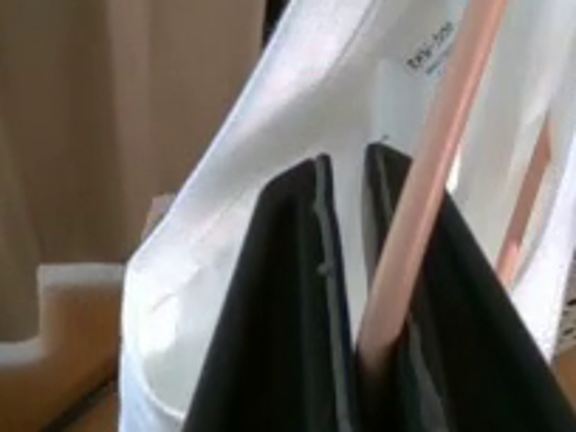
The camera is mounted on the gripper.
the point at x=74, y=148 farther than the point at x=29, y=38 by ... 15.9cm.
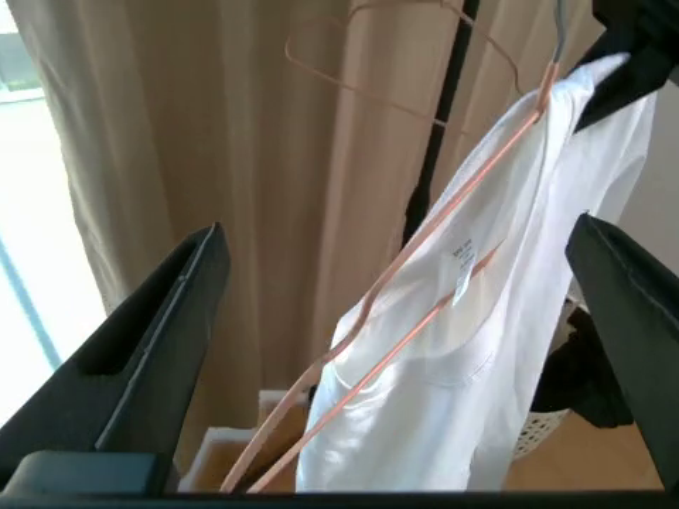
the point at x=215, y=448 farther than the point at x=133, y=137 by ... 58.4cm.
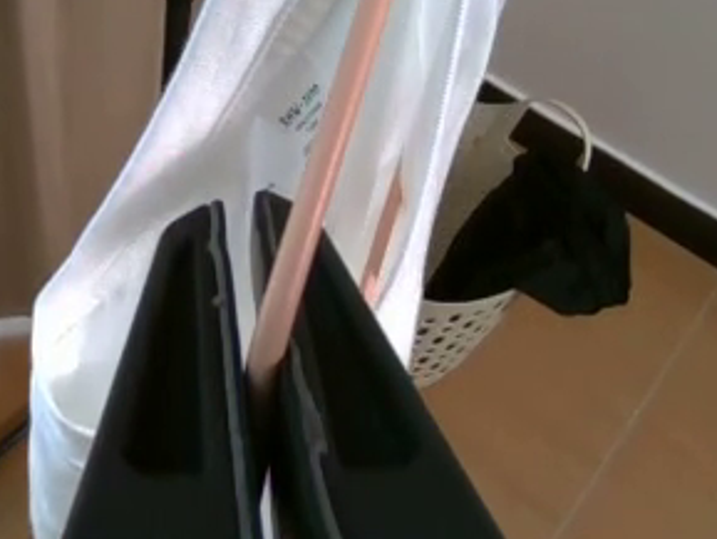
the point at x=552, y=212 farther than the point at x=40, y=6 by ... 43.6cm.
